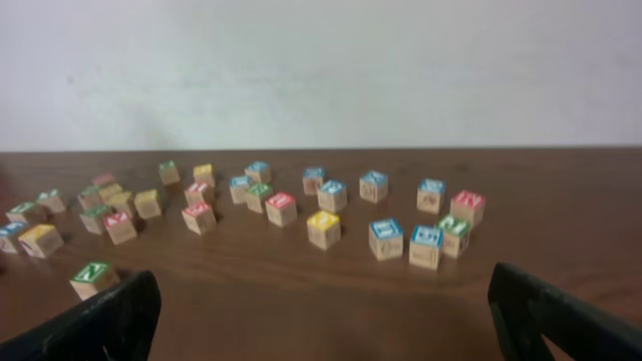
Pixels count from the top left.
Determine the physical width of the red-faced cube at (279, 205). Use mm. A rough figure will do. Digits only.
40
From where this photo was taken, how far away is the red-faced cube at (279, 205) in mm? A rough figure will do. Digits only.
426
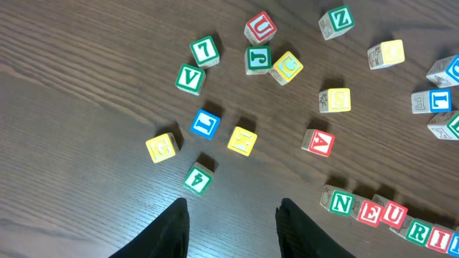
Determine the physical width of the yellow cube at (241, 143). Use mm. A rough figure will do. Digits only.
30
From where this photo was taken, how far away is the yellow cube at (241, 143) in mm? A rough figure will do. Digits only.
300
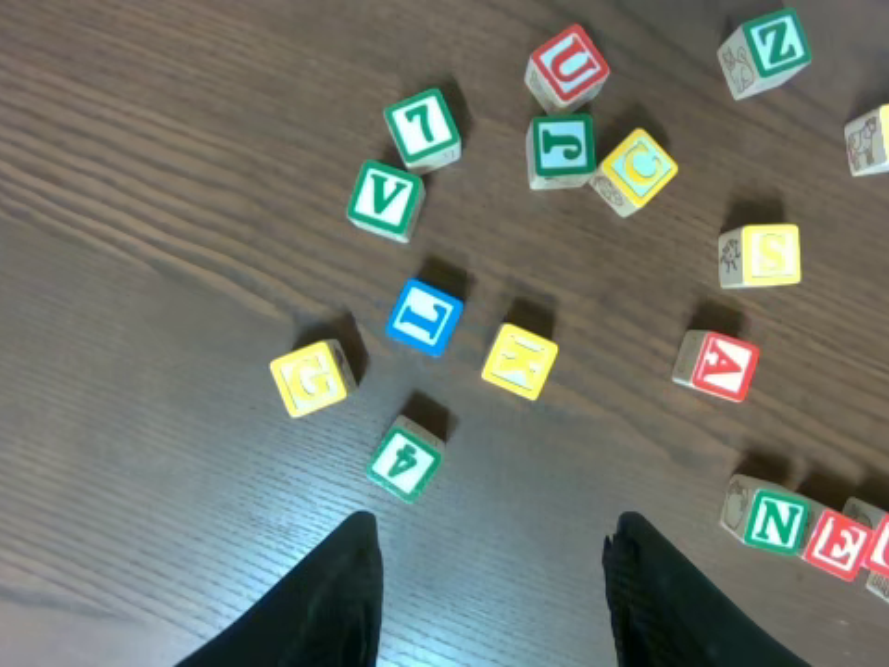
From where this photo was taken, how far away is the yellow cube at (525, 352) in mm? A rough figure will do. Digits only.
299
